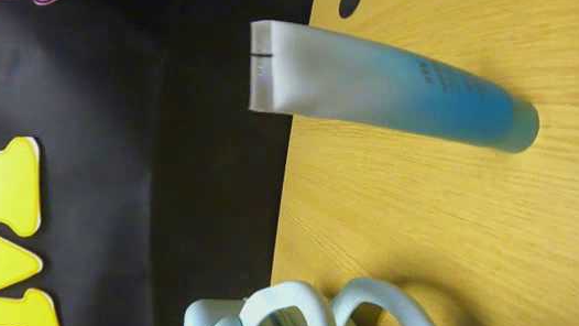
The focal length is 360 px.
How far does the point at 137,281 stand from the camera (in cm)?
40.5

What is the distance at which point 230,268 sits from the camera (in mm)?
443

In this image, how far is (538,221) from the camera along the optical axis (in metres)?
0.122

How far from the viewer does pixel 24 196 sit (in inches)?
14.08

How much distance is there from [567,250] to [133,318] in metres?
0.492

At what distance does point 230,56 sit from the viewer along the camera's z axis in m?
0.425

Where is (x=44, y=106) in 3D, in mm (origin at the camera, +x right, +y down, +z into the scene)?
(-307, -99, 359)

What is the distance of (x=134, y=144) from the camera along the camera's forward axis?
398 millimetres

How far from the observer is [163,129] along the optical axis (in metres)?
0.408

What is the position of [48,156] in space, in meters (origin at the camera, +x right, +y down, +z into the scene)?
(-0.303, -0.026, 0.368)

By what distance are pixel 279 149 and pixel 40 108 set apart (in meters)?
0.325

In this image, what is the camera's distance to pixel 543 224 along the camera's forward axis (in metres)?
0.120

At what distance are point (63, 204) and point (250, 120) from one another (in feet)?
0.885

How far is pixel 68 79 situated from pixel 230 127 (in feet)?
0.743

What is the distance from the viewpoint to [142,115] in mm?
398

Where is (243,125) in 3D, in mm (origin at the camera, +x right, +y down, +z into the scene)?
(-58, -56, 439)

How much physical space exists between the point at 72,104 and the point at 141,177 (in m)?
0.144

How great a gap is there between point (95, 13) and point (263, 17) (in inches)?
8.78
